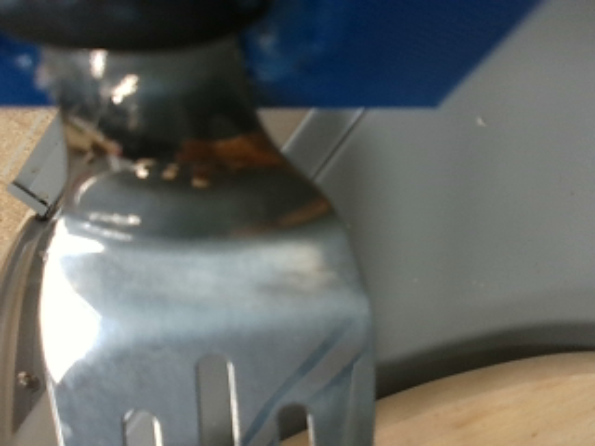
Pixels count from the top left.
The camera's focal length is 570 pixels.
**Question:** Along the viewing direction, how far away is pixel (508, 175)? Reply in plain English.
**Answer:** Its depth is about 128 millimeters.

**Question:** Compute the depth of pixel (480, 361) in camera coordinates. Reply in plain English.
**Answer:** Close to 143 millimeters.

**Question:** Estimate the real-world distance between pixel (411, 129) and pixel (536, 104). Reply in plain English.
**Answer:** Close to 28 millimeters.

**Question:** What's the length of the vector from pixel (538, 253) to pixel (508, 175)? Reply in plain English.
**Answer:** About 22 millimeters apart.

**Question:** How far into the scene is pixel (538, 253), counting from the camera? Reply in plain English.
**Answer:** 136 millimeters from the camera.

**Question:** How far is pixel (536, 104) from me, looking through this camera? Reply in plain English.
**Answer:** Roughly 124 millimeters from the viewpoint.

